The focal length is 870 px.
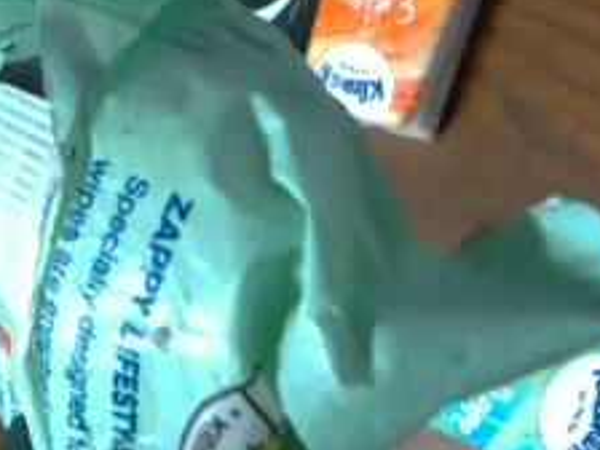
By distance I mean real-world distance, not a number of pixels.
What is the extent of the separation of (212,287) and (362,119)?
254mm

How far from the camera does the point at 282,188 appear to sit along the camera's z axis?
6.9 cm

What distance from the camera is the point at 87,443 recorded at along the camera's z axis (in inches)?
2.56

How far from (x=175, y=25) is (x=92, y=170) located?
18 mm

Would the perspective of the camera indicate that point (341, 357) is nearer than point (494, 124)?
Yes

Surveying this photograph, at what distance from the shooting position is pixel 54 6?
7.7 centimetres

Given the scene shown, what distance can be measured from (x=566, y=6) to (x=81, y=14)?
0.263 meters

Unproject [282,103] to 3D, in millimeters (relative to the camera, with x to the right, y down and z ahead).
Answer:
(-2, -10, 73)

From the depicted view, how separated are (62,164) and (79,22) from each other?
0.050 ft

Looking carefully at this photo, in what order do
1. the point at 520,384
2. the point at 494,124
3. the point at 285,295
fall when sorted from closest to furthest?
the point at 285,295 < the point at 520,384 < the point at 494,124

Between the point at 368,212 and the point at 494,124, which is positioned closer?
the point at 368,212

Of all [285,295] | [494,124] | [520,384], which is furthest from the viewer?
[494,124]

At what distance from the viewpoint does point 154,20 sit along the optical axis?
0.077m

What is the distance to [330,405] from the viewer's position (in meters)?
0.068

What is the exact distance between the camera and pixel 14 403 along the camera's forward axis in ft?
0.240

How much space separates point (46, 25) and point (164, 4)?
0.44 inches

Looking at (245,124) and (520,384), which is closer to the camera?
(245,124)

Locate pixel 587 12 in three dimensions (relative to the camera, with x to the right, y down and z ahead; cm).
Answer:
(9.2, -7.1, 30.7)

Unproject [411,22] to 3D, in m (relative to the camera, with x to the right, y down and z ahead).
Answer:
(0.036, -0.068, 0.301)

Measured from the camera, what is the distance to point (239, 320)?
0.063 meters

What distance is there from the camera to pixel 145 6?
0.078m

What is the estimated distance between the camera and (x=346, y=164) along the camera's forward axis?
74 millimetres

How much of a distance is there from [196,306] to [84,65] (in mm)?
24
